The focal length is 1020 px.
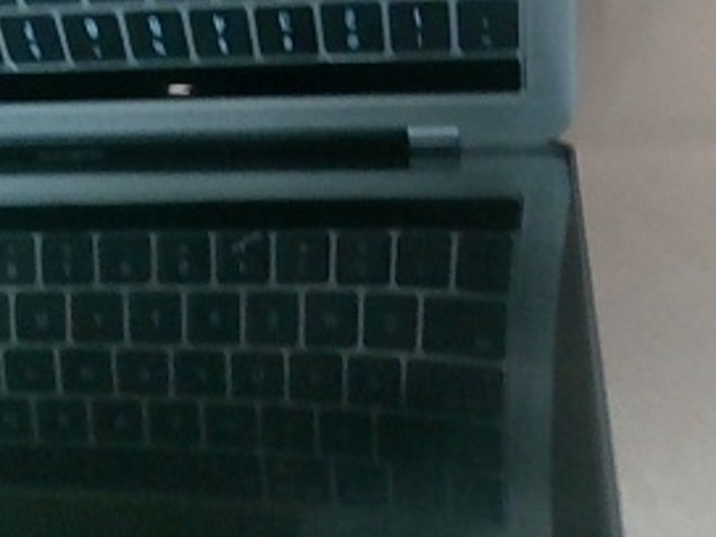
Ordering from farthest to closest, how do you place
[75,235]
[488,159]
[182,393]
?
[488,159] → [75,235] → [182,393]

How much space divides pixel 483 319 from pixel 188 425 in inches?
2.60

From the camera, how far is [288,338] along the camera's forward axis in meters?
0.220

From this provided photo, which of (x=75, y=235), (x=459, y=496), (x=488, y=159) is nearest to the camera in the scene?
(x=459, y=496)

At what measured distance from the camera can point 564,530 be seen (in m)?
0.153

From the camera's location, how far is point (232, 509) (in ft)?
0.551

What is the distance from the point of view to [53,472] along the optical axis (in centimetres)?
18.4

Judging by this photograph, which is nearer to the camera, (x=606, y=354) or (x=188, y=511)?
(x=188, y=511)

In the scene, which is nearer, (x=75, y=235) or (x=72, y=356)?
(x=72, y=356)

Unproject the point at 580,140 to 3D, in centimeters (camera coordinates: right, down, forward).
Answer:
(6.7, -3.8, 29.8)

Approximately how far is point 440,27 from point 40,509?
16.6 centimetres

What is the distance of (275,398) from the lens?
0.199 metres

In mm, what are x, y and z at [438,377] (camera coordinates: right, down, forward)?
(16, 21, 200)

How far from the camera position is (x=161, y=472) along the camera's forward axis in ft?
0.592

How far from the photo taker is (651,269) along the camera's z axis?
321mm

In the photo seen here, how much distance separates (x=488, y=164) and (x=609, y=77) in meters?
0.043

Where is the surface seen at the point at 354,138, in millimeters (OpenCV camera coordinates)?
(-1, -39, 301)

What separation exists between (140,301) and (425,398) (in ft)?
0.262

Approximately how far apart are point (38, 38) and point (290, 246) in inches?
4.10

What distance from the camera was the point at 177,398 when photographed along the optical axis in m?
0.202

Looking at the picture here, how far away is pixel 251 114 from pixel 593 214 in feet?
0.357

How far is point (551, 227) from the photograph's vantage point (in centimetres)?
25.8

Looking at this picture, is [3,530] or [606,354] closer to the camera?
[3,530]
